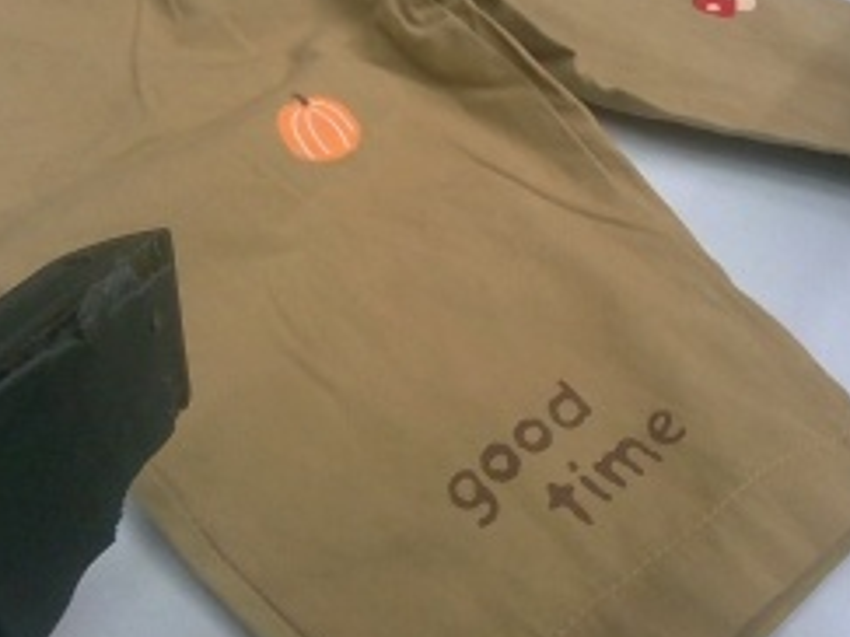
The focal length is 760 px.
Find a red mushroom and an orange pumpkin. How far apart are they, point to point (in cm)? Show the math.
Red mushroom: at (725, 1), depth ≈ 33.9 cm
Orange pumpkin: at (316, 131), depth ≈ 24.2 cm
Offset in the image plane ≈ 17.8 cm
Depth offset = 33.9 - 24.2 = 9.7 cm
Distance = √(offset in the image plane² + depth offset²) = √(17.8² + 9.7²) = 20.3 cm
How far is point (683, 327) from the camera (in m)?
0.200
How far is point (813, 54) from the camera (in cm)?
31.6
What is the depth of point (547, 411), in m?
0.178
